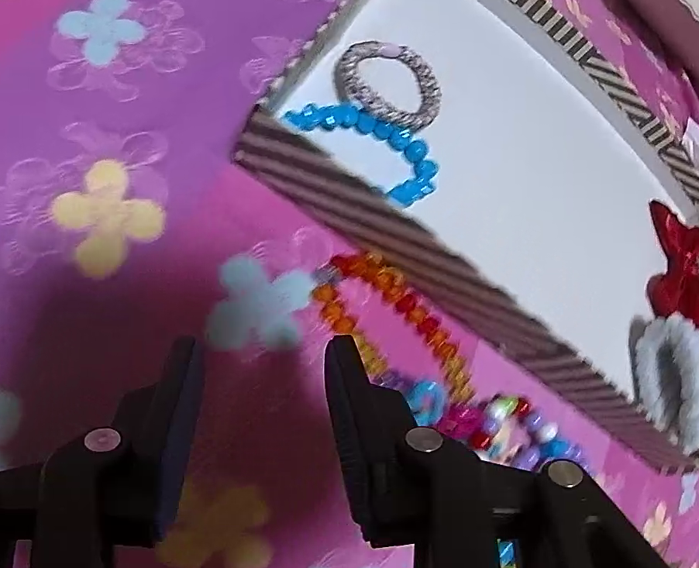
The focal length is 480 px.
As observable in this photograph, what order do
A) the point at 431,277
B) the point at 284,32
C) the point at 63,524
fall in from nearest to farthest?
1. the point at 63,524
2. the point at 431,277
3. the point at 284,32

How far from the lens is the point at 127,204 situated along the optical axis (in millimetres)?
150

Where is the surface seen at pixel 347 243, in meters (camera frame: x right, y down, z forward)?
(-0.001, -0.016, 0.186)

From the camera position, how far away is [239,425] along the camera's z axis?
0.15 metres

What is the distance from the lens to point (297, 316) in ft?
0.56

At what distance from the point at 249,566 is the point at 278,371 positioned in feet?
0.23

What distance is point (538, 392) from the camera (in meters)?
0.21

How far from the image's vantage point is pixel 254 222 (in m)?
0.17

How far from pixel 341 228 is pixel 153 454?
0.396 ft

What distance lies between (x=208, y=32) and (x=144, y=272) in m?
0.11

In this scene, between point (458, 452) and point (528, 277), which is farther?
point (528, 277)

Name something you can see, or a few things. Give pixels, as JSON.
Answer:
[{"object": "orange bead bracelet", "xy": [383, 304]}, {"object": "blue bead bracelet", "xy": [375, 142]}, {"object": "silver band", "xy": [390, 87]}]

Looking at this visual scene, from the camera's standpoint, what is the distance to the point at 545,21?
0.28m

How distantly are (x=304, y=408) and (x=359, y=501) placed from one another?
0.09m

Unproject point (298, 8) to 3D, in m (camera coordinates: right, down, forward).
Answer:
(-0.021, -0.137, 0.210)

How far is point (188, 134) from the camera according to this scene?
0.547 ft

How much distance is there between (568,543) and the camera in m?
0.06

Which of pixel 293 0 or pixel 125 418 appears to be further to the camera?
pixel 293 0
